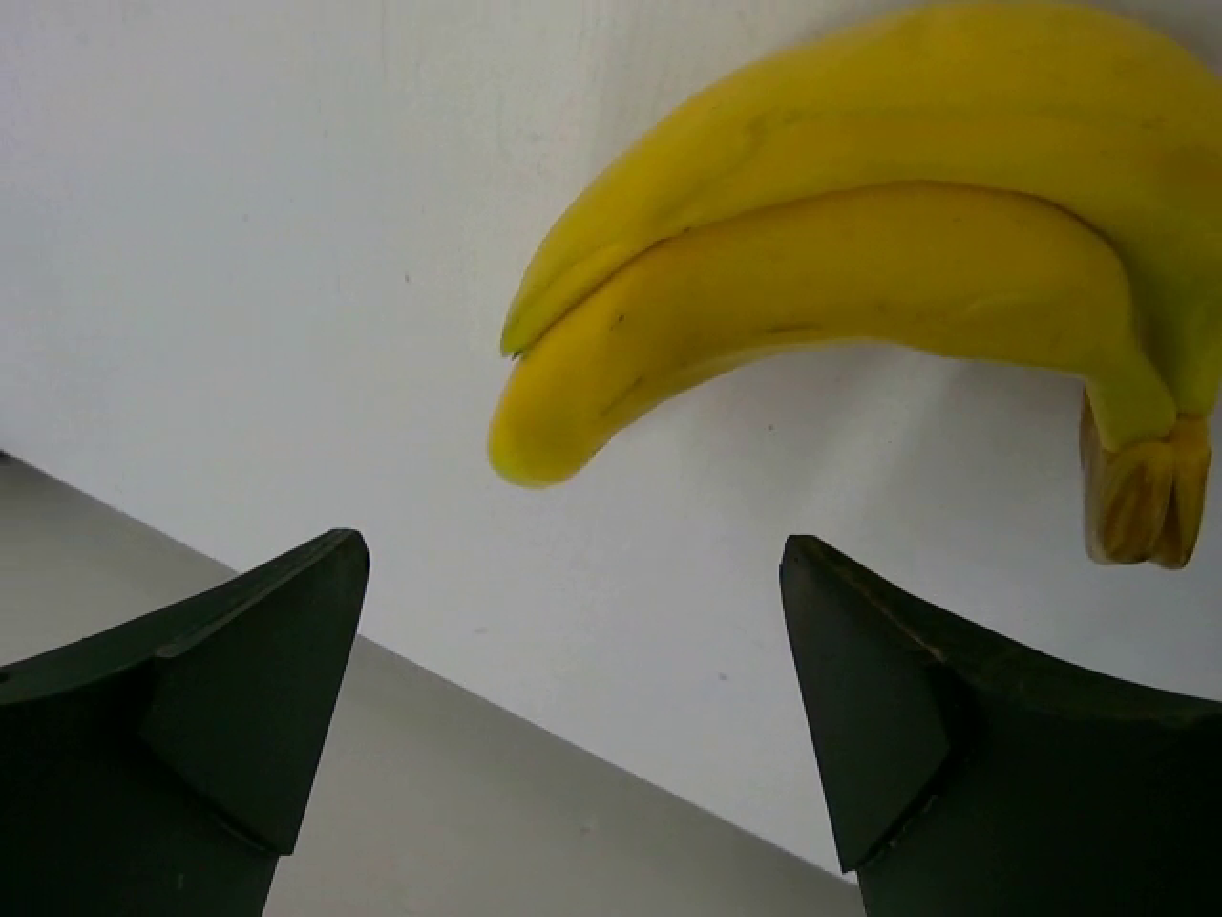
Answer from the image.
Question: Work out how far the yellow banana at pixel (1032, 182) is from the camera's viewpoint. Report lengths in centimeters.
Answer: about 10.9 cm

